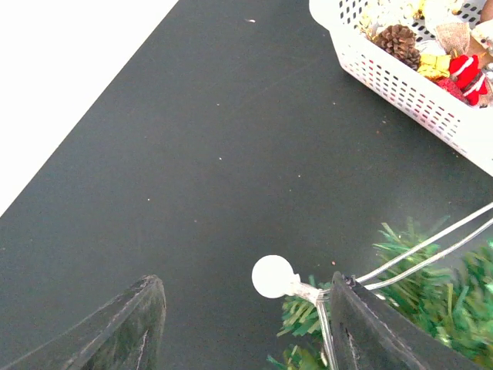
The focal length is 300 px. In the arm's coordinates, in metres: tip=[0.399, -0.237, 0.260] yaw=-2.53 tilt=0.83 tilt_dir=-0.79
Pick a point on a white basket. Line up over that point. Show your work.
White basket: pixel (363, 65)
Where the gripper would land: (292, 300)
Gap right in the picture ~ 0.093 m
Gap up in the picture ~ 0.242 m
Picture right, in the arm's axes = (cos(yaw), sin(yaw)) = (cos(-2.53), sin(-2.53)) = (-0.819, -0.574)
Picture up, in the arm's axes = (-sin(yaw), cos(yaw)) = (0.574, -0.819)
Move = gap right * picture right + gap up * picture up = 0.093 * (-0.819, -0.574) + 0.242 * (0.574, -0.819) = (0.063, -0.252) m
Target = tip + move = (0.399, -0.237) + (0.063, -0.252) = (0.462, -0.489) m
Length of the move = sqrt(0.063**2 + (-0.252)**2) = 0.260 m
Lined up before moving (within 0.02 m)? 0.260 >= 0.02, so no
